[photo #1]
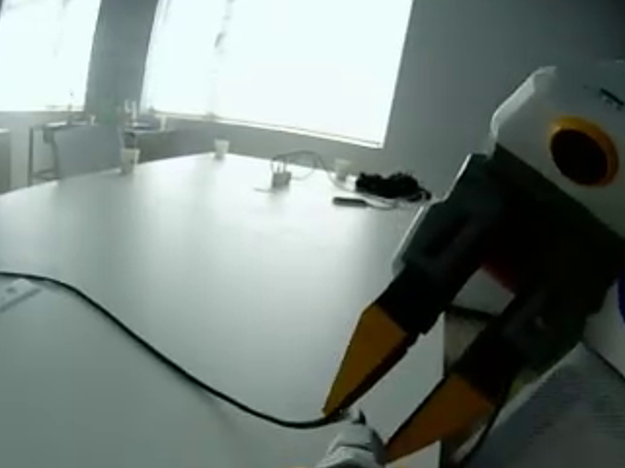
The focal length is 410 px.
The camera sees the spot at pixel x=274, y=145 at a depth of 8.5 feet.
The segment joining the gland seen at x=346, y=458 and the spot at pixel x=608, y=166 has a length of 0.4 feet.
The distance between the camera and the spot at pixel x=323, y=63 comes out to 8.0 feet.
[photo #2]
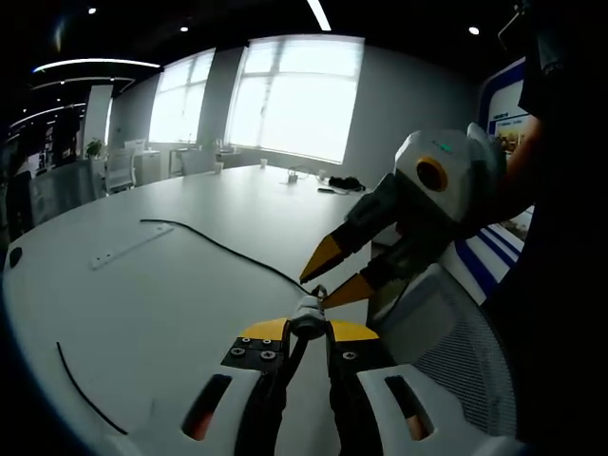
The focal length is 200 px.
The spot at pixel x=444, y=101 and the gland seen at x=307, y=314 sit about 8.4 feet from each other.
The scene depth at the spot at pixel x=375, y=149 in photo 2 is 6.7 feet.
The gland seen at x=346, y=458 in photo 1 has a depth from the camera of 0.3 feet.
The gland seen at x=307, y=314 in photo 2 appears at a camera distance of 0.4 feet.
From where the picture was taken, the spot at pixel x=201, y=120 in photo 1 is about 9.0 feet away.
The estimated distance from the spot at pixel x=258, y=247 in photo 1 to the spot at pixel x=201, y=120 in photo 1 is 7.2 feet.
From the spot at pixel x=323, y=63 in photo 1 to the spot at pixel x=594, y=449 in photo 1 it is 8.3 feet.
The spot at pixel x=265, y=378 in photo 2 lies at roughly 0.2 feet from the camera.
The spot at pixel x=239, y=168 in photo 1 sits 5.7 feet from the camera.
